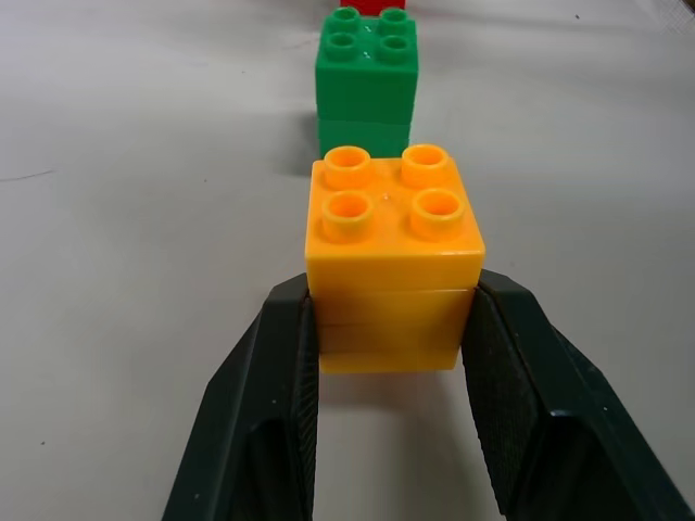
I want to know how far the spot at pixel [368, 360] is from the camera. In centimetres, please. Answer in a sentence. The spot at pixel [368, 360] appears at a camera distance of 9.8 cm.
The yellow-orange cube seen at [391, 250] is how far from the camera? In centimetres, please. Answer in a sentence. From the lens, the yellow-orange cube seen at [391, 250] is about 7.7 cm away.
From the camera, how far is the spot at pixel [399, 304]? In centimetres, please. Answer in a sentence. The distance between the lens and the spot at pixel [399, 304] is 8.4 cm.
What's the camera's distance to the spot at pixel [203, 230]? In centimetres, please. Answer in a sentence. The spot at pixel [203, 230] has a depth from the camera of 13.8 cm.
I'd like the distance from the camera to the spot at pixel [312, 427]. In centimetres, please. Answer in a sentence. Looking through the camera, the spot at pixel [312, 427] is about 7.4 cm away.
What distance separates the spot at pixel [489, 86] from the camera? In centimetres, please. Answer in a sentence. Seen from the camera, the spot at pixel [489, 86] lies at a depth of 18.5 cm.
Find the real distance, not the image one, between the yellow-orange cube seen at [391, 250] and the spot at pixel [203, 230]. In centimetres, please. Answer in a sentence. The distance separating the yellow-orange cube seen at [391, 250] and the spot at pixel [203, 230] is roughly 8.2 cm.
